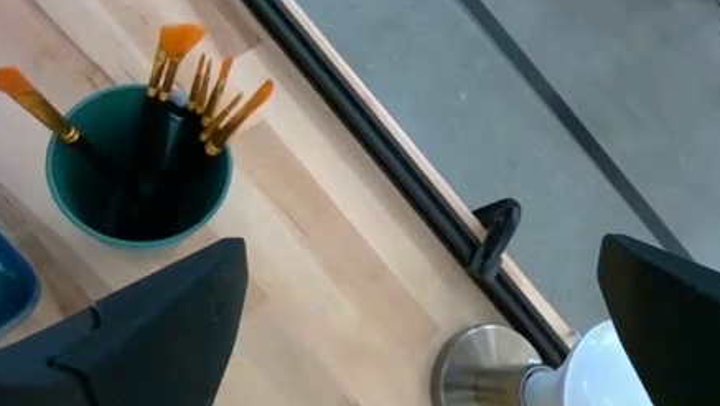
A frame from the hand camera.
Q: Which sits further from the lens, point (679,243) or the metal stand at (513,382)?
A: point (679,243)
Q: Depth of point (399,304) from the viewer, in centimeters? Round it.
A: 44 cm
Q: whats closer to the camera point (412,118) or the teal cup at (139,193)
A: the teal cup at (139,193)
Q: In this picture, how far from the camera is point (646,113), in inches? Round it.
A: 75 in
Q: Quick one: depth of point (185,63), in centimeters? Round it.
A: 43 cm
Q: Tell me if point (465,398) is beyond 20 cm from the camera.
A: yes
